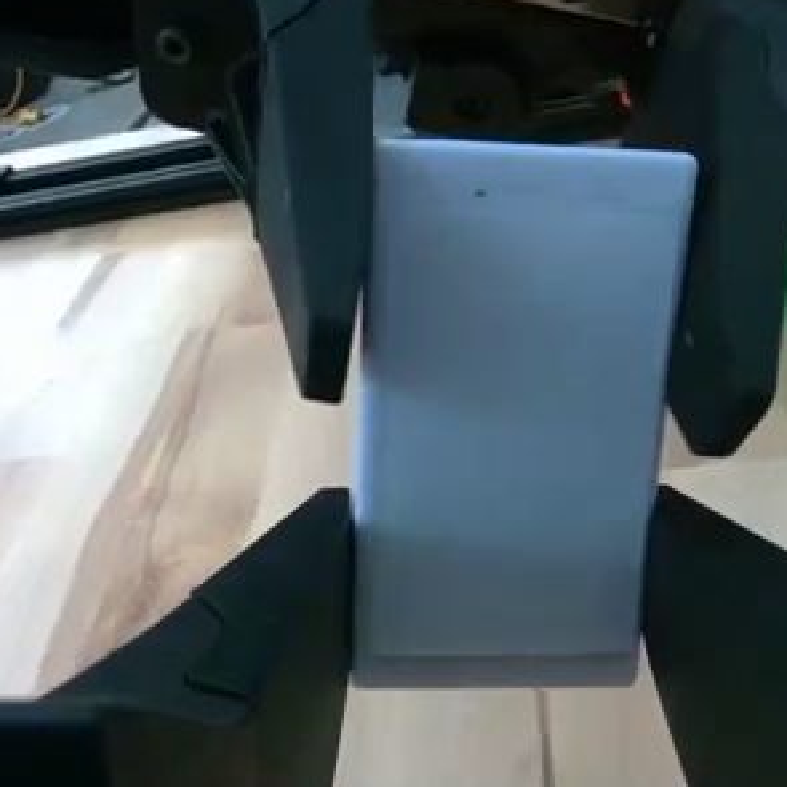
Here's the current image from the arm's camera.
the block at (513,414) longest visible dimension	0.06 metres.
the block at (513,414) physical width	0.03 metres.
